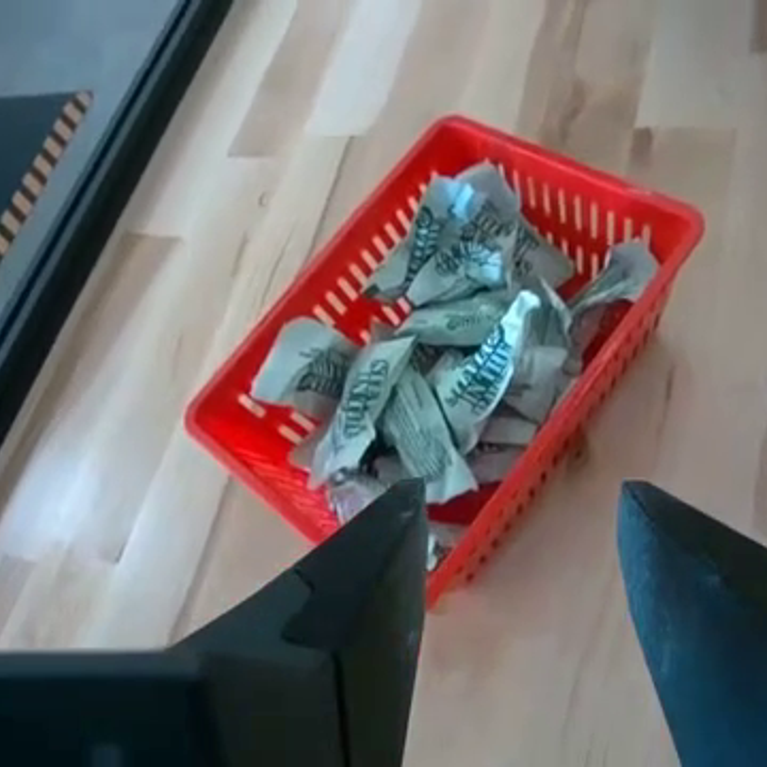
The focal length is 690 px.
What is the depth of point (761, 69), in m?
0.301
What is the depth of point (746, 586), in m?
0.070
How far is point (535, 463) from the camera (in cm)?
19.6
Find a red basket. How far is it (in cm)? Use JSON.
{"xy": [591, 211], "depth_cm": 24.1}
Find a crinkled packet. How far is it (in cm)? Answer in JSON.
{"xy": [301, 376], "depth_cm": 23.9}
